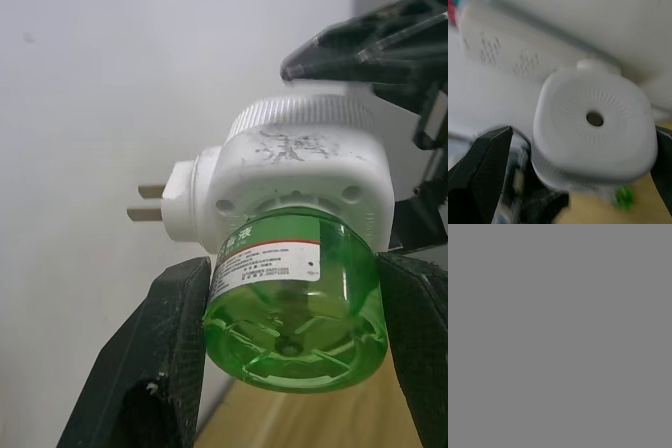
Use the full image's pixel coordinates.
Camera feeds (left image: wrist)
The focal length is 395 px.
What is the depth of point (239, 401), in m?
0.354
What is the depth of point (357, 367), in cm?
8.7
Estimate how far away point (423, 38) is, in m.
0.091
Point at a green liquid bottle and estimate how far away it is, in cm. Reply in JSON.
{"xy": [294, 301], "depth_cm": 7.8}
